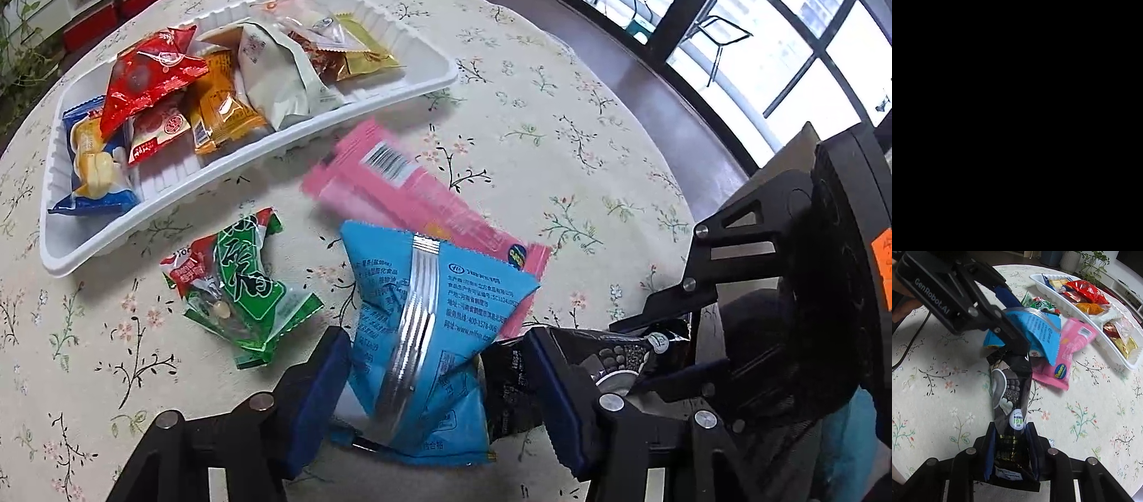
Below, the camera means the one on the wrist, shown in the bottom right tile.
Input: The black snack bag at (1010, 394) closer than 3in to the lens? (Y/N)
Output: N.
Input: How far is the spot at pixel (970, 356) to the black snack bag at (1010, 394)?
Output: 3.3in.
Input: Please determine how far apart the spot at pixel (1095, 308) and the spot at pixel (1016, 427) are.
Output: 11.3in.
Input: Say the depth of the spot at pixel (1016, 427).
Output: 4.0in.
